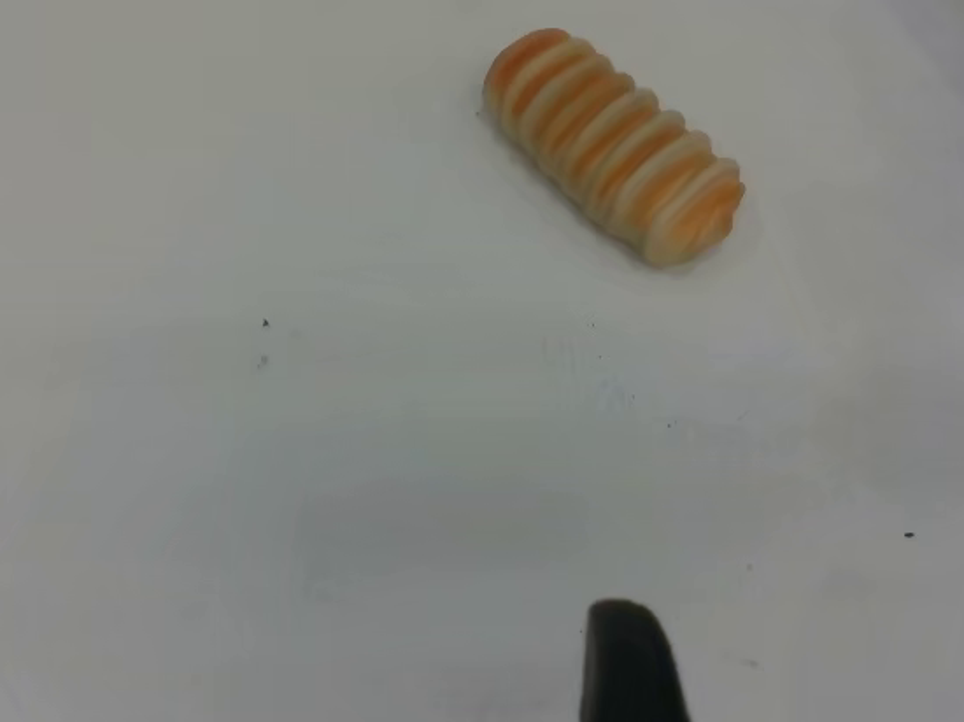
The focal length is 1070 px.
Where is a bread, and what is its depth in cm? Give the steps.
Location: (616, 146)
Edge pixels: (496, 56), (723, 239)
Size in the image = sqrt((723 - 496)^2 + (239 - 56)^2) = 292 px
Actual size: about 14.7 cm
Depth = focal length * actual size / size in the image = 1070 * 14.7 / 292 = 53.9 cm
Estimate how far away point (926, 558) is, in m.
0.45
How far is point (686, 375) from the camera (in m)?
0.49
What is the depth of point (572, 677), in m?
0.11
